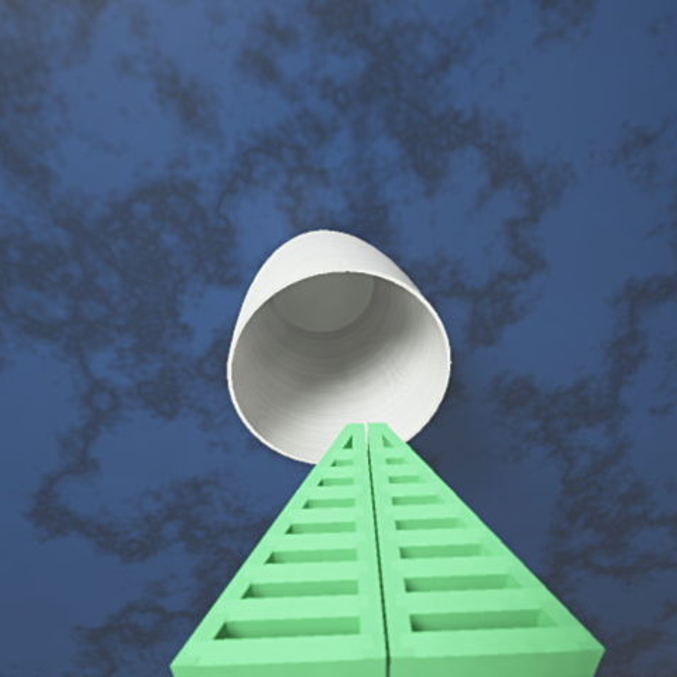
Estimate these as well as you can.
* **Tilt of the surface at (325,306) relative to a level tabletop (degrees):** 0 deg
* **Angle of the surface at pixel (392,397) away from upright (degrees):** 2 deg
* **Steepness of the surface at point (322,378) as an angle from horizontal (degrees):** 83 deg
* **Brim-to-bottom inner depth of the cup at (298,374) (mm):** 94 millimetres
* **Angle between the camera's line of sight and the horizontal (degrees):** 65 deg
